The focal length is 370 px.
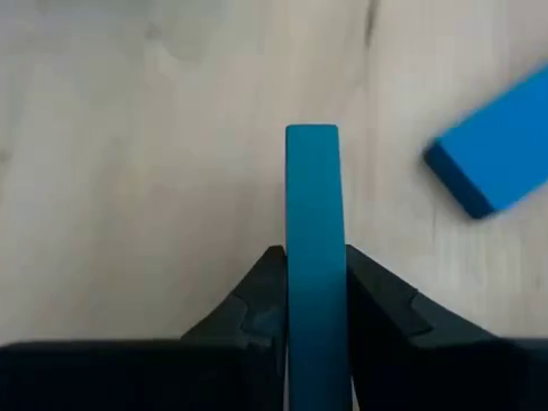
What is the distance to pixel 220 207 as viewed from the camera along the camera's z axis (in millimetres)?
132

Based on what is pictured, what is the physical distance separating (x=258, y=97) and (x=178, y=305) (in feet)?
0.266

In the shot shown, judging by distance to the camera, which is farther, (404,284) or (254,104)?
(254,104)

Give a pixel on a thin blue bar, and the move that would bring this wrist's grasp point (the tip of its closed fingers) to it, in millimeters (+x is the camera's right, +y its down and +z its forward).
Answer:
[314, 251], offset (0, -8, -25)

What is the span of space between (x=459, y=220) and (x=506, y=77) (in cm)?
5.9

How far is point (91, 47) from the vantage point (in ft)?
0.501

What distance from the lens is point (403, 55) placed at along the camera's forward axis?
0.142 metres

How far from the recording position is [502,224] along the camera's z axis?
124 millimetres

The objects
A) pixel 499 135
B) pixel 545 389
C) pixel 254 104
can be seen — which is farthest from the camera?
pixel 254 104

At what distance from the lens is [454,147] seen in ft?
0.387

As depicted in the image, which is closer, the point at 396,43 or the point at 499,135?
the point at 499,135

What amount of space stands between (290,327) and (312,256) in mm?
16

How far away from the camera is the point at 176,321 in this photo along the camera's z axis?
124 millimetres

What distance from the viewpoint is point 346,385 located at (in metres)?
0.076

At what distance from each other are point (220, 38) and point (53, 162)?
0.082 metres

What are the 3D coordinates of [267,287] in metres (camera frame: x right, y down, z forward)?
(-0.001, 0.017, 0.077)

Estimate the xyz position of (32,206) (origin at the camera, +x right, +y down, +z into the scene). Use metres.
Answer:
(-0.091, 0.000, 0.137)

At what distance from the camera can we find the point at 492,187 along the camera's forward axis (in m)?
0.114
